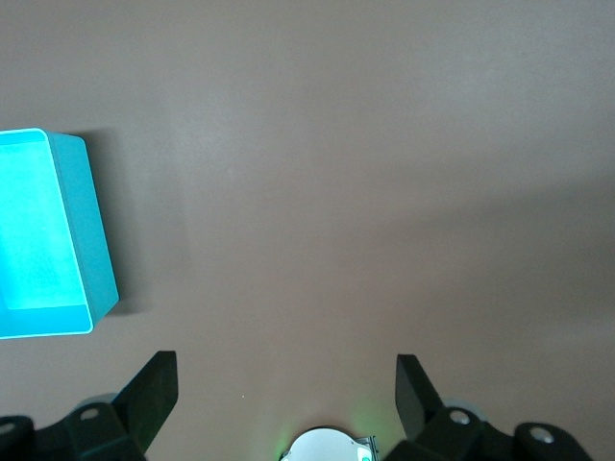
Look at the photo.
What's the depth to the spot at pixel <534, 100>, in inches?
23.2
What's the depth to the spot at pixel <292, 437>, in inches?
29.4
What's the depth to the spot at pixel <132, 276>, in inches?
26.7
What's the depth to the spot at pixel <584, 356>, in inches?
27.1
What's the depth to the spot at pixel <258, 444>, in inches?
29.7
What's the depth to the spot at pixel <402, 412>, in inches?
5.4
